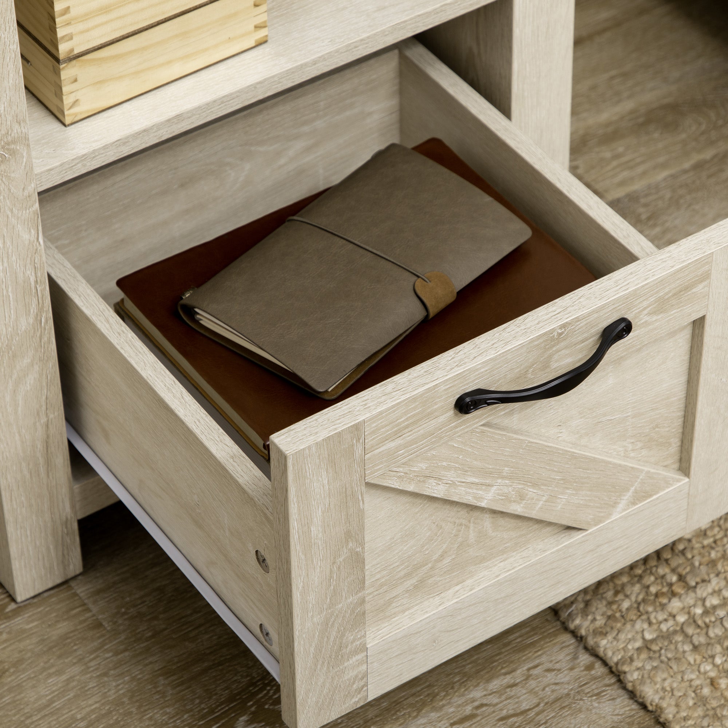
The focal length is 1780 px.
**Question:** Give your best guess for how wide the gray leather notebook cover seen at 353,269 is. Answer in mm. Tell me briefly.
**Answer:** That'd be about 111 millimeters.

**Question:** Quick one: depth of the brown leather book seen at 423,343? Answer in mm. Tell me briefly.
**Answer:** Estimated at 1191 millimeters.

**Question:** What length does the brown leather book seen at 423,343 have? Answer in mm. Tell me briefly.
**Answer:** About 298 millimeters.

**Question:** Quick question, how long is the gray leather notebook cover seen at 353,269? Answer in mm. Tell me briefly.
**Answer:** Around 208 millimeters long.

